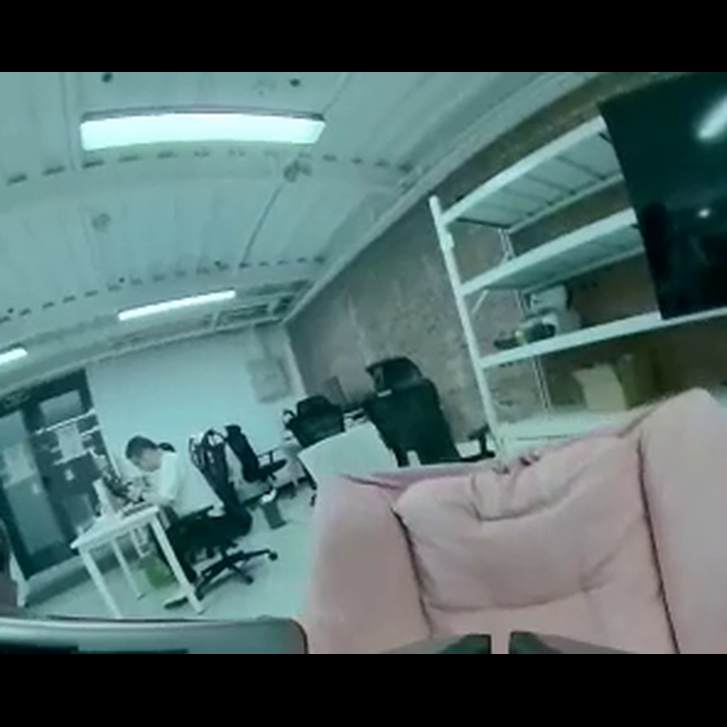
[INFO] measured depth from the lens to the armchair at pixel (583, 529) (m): 0.4
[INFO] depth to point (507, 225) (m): 2.4
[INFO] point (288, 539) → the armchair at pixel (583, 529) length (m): 3.3
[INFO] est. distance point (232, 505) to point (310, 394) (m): 3.5
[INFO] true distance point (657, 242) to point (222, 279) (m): 4.6
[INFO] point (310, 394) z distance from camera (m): 6.2
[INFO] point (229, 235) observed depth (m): 3.9
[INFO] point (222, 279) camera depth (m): 4.6
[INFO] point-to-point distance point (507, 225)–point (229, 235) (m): 2.7
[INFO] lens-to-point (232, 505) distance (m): 2.8
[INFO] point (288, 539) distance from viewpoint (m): 3.2
